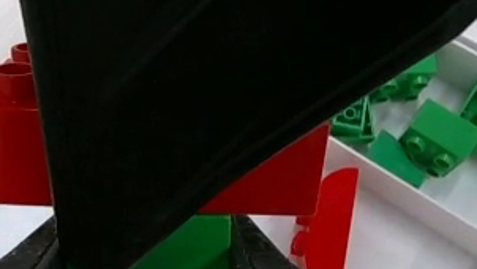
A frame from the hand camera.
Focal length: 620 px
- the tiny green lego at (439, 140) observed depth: 31 cm
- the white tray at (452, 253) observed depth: 32 cm
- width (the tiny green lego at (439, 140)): 3 cm
